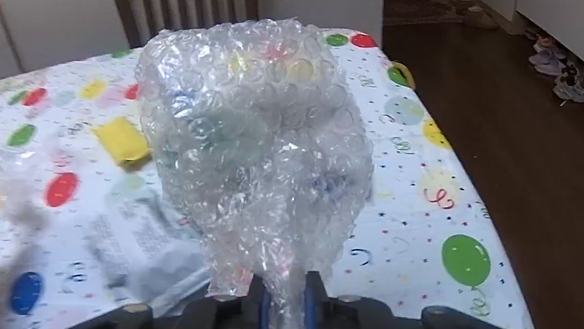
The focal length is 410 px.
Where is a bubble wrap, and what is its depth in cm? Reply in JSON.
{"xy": [253, 124], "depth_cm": 14.3}
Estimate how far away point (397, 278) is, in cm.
28.7
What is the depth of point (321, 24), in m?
1.30
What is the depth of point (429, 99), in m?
1.75
